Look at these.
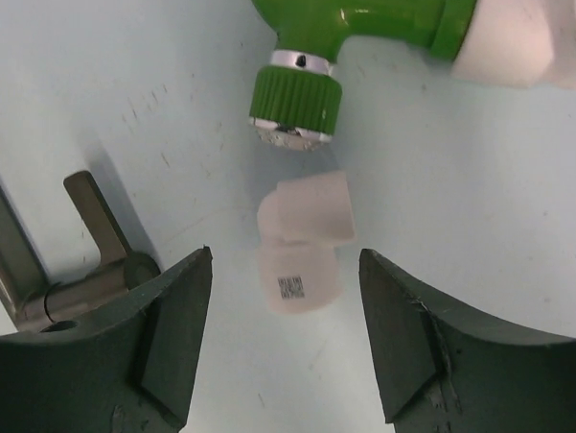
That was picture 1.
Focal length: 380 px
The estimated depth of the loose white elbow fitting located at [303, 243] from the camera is 6.5 in.
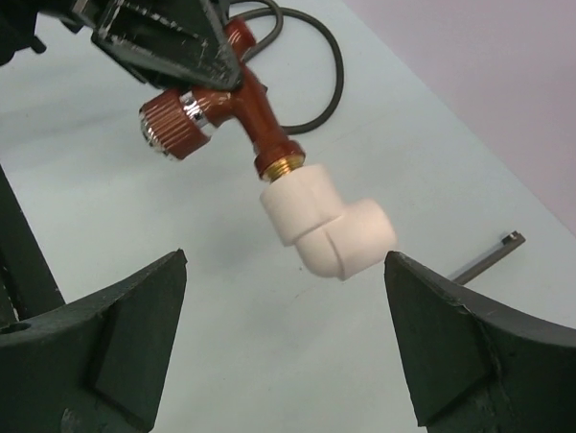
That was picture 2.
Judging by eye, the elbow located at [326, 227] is 7.0 in from the camera.
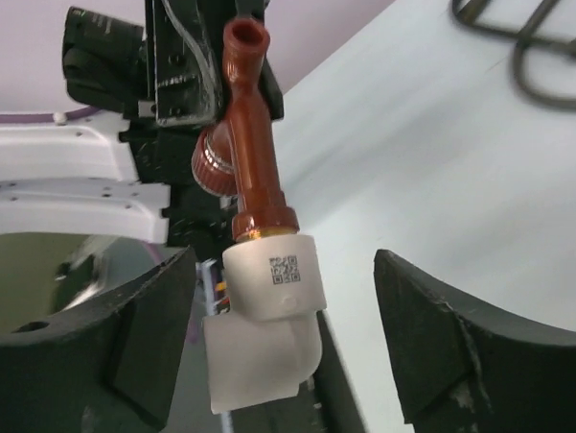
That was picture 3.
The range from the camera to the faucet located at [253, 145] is 6.2 in.
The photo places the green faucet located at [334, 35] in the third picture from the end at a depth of 5.9 in.
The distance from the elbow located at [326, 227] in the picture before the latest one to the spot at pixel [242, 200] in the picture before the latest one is 13.3 in.
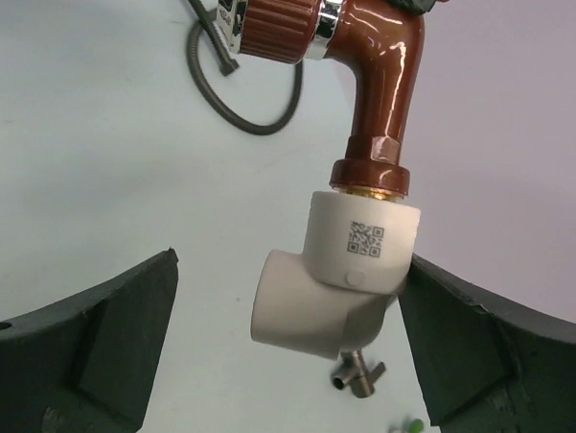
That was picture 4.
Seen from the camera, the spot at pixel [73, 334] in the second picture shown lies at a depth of 2.8 in.
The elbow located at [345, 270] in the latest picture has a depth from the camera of 4.5 in.
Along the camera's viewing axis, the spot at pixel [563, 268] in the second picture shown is 22.9 in out.
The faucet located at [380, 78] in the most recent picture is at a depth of 4.8 in.
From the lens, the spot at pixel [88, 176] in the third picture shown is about 13.9 in away.
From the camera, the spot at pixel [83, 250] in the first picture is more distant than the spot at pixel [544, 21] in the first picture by 3.9 in.
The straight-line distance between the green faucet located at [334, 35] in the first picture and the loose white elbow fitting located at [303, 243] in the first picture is 3.4 in.
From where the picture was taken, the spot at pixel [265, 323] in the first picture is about 8.4 in away.
